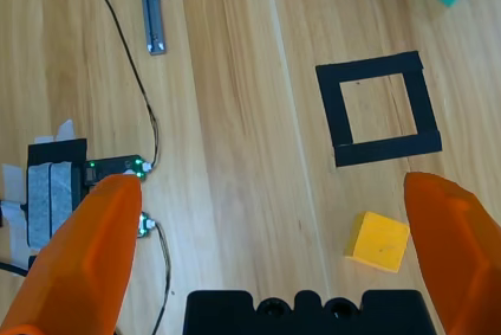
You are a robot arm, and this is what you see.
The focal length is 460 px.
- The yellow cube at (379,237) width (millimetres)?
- Looks like 43 mm.
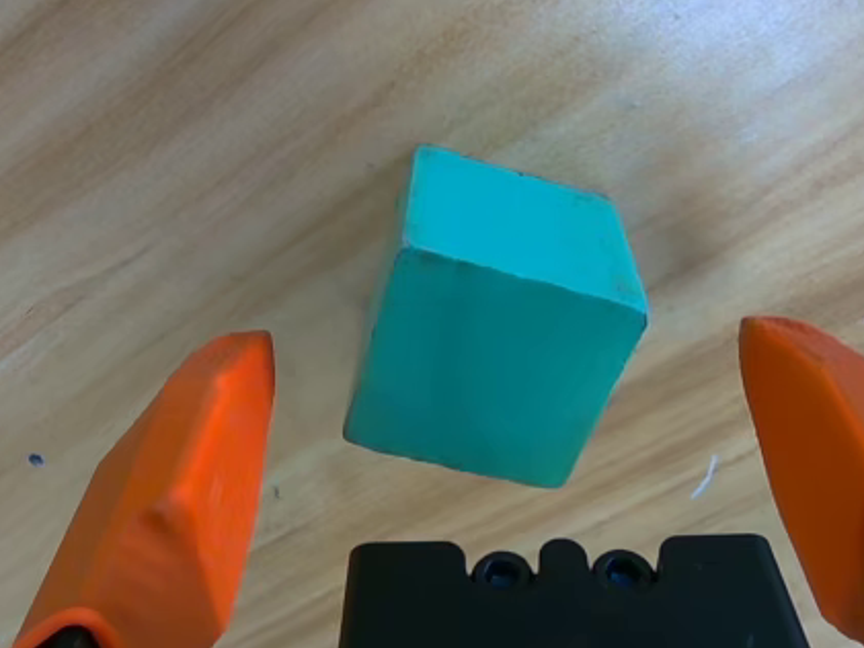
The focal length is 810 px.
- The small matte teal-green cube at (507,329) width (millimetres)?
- Looks like 40 mm.
